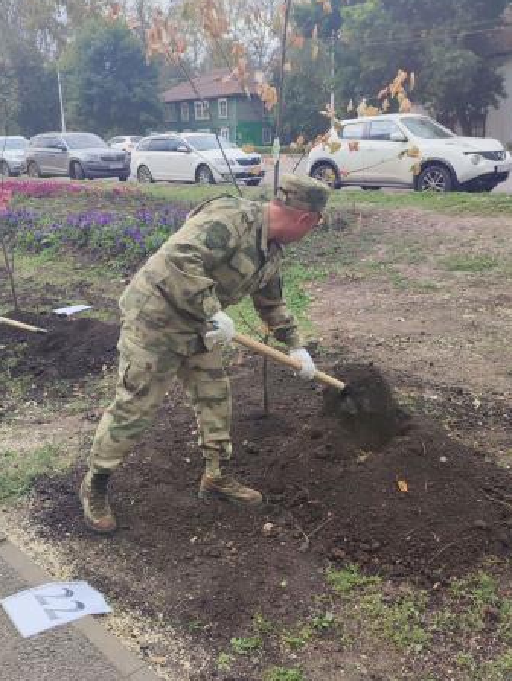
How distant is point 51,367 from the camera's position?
554 cm

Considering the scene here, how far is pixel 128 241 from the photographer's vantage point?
9221 millimetres

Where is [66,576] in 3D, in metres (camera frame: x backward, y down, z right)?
(-3.06, 1.04, -0.84)

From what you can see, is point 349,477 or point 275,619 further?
point 349,477

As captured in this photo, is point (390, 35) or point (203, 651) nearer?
point (203, 651)

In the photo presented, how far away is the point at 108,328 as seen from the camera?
240 inches

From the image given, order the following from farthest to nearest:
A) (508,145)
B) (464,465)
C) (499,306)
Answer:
(508,145), (499,306), (464,465)

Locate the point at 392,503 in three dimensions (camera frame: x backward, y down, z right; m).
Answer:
(-3.21, 0.76, 0.63)

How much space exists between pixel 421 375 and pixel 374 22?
29058 mm

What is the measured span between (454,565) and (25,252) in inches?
363

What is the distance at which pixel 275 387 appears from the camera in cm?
480

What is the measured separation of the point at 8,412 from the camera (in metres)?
4.87

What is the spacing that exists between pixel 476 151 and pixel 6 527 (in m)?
10.3

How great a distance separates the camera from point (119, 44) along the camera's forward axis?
37755 mm

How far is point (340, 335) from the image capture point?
6012 millimetres

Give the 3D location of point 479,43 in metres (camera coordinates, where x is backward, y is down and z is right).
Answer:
(-31.31, -13.51, 10.15)

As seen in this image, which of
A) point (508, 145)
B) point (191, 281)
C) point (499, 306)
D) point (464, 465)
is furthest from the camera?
point (508, 145)

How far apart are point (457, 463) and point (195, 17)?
2.65 metres

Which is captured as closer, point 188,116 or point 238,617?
point 238,617

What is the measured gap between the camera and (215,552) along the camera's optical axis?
3115 millimetres

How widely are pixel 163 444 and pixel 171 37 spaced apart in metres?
2.28

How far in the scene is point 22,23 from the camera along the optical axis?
152ft

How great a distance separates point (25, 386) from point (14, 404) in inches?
12.5
